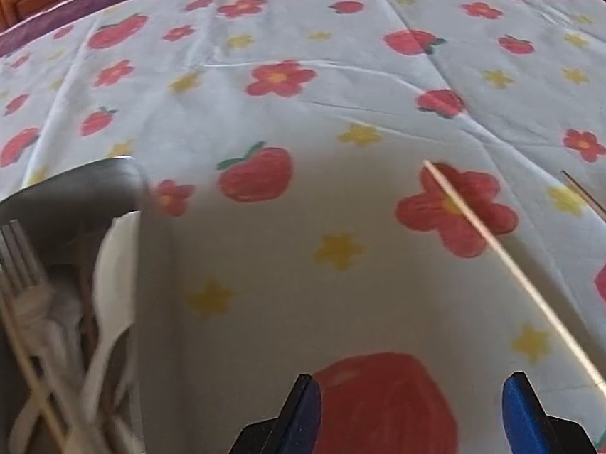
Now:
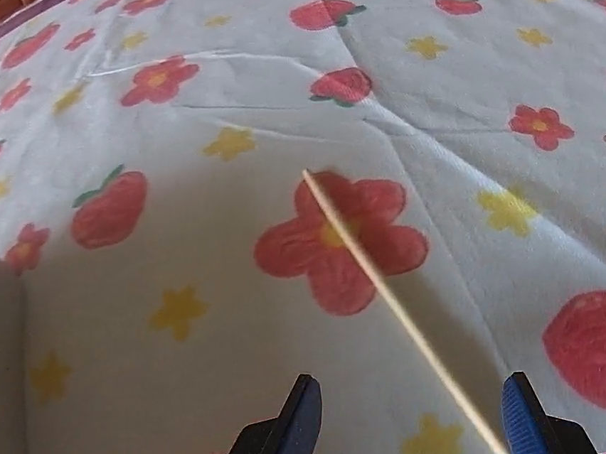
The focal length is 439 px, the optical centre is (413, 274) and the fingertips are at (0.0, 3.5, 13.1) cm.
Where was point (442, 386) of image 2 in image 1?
[536, 305]
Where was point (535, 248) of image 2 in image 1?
[586, 224]
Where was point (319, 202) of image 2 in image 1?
[439, 183]
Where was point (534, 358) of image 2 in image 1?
[590, 293]
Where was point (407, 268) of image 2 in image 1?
[506, 231]
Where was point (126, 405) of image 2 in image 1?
[296, 317]
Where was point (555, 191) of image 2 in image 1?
[597, 189]
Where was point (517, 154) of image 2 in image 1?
[570, 163]
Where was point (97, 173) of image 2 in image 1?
[237, 145]
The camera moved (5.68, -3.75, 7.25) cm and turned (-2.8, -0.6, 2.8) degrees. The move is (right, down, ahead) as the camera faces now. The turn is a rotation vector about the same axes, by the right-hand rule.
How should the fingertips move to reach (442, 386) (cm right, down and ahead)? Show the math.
Same point in image 1: (536, 305)
Lens distortion: small
Corrected for the turn = (536, 305) rotated by (2.8, 0.6, -2.8) degrees = (542, 277)
Disparity in y = 277 - 386 = -109 px
Pixels from centre = 277 - 274 = 3 px
Depth = (focal length × move down - pixels from centre × move ahead) / disparity = (439 × (-3.75) - 3 × 7.25) / (-109) = (-1646.25 - 21.75) / (-109) = -1668 / (-109) = 15.3 cm
Right of the camera = (x - centre x) × depth / focal length = (442 - 413) × 15.3 / 439 = 1.0 cm
Down from the camera = (y - centre y) × depth / focal length = (386 - 274) × 15.3 / 439 = 3.9 cm
Offset = (right, down, depth) - fingertips = (1.0, 3.9, 15.3) - (0.0, 3.5, 13.1) = (1.0, 0.4, 2.2) cm
If I closed now, would that point be between the fingertips? no
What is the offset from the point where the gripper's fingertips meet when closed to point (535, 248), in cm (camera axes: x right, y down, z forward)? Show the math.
Same point in image 1: (586, 224)
Lens distortion: too large to triangulate
Depth by eye ≈ 18.3 cm
Right of the camera ≈ 5.3 cm
Down from the camera ≈ -1.1 cm
Offset = (right, down, depth) - fingertips = (5.3, -1.1, 18.3) - (0.0, 3.5, 13.1) = (5.3, -4.6, 5.2) cm
If I closed now, would that point be between the fingertips? no
